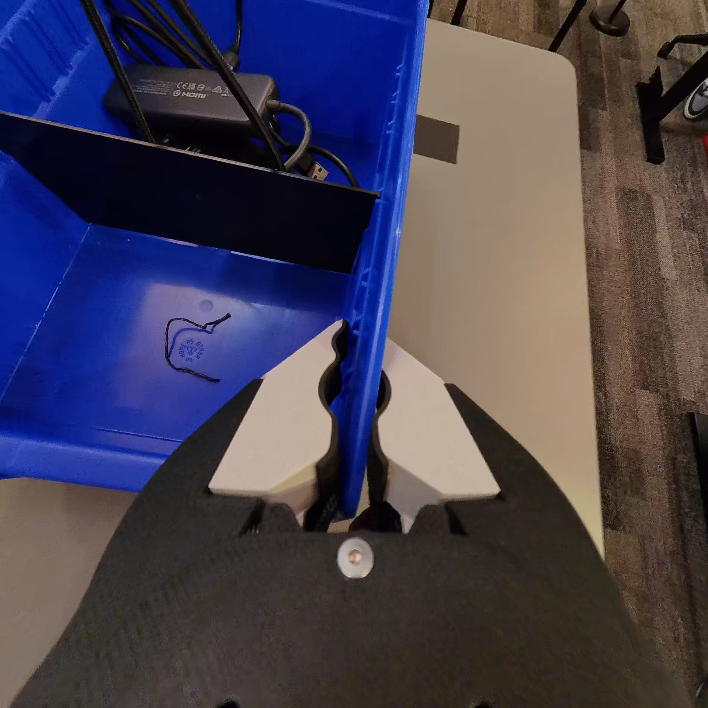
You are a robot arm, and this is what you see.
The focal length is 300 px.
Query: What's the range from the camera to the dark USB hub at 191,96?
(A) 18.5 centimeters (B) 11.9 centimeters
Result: (A)
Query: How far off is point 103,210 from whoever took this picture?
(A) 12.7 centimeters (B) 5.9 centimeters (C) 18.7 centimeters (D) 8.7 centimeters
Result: (C)
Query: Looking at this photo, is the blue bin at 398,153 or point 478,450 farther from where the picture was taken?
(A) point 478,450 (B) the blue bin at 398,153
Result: (B)
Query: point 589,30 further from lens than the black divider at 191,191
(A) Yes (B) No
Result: (A)
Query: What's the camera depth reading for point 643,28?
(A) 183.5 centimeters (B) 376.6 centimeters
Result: (A)
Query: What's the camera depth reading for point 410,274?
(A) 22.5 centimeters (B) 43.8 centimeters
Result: (A)
